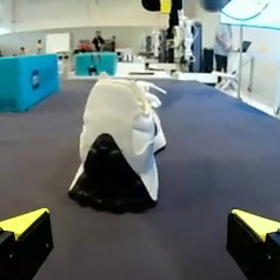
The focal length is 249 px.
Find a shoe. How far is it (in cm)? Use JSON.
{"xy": [117, 140], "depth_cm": 21.5}
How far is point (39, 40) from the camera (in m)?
6.255
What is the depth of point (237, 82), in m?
3.860
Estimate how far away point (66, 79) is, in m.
1.168
